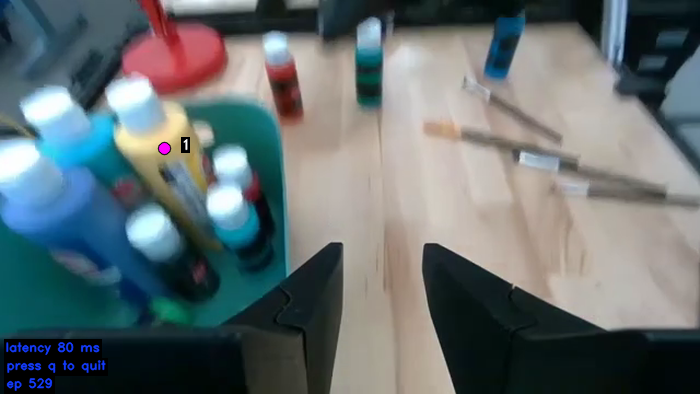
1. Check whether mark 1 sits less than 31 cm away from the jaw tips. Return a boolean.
True
